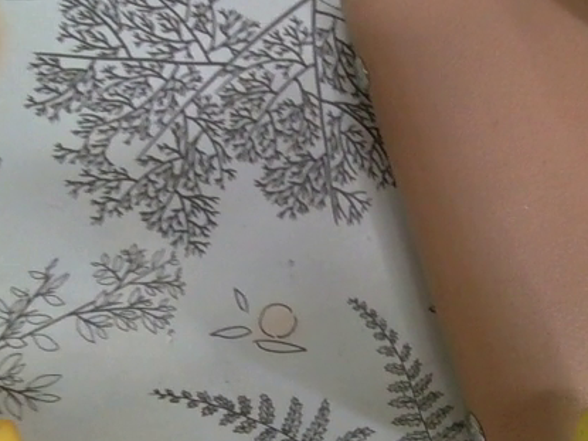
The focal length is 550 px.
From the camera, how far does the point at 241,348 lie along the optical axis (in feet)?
0.36

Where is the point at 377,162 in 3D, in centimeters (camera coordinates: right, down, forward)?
(1.7, -1.2, 11.7)

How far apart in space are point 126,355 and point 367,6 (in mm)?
83

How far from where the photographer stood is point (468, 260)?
10.4cm

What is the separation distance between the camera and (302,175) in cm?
11.4

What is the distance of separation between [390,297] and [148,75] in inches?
2.64

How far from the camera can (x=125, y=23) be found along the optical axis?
4.41 inches

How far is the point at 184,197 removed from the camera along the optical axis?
111 mm

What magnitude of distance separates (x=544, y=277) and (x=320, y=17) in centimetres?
6.8

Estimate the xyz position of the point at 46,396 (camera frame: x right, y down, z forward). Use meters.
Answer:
(-0.049, 0.034, 0.106)

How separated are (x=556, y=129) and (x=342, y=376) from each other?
0.209ft

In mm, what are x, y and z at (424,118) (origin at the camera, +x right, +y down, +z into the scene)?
(24, -19, 104)

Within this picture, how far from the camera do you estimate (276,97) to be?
115 mm

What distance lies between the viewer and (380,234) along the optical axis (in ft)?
0.38

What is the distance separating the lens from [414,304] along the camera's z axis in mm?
115

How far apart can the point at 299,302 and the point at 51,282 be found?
4.9cm

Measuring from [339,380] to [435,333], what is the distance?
0.02 meters

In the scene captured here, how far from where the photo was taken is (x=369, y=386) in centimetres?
11.3
